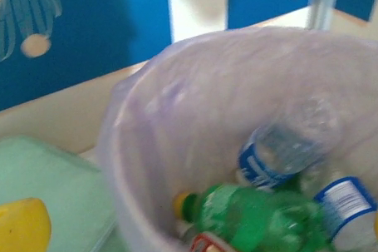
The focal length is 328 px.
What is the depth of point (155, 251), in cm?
15.6
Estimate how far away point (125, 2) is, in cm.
52.4
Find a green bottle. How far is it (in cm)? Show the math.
Location: (263, 223)
Opposite edges: (208, 189), (319, 250)
Apparent span = sqrt((319 - 208)**2 + (250 - 189)**2) = 127 px
Real span ~ 11.1 cm
Distance = focal length * real span / apparent span = 328 * 11.1 / 127 = 28.7 cm
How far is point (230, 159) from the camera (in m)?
0.412
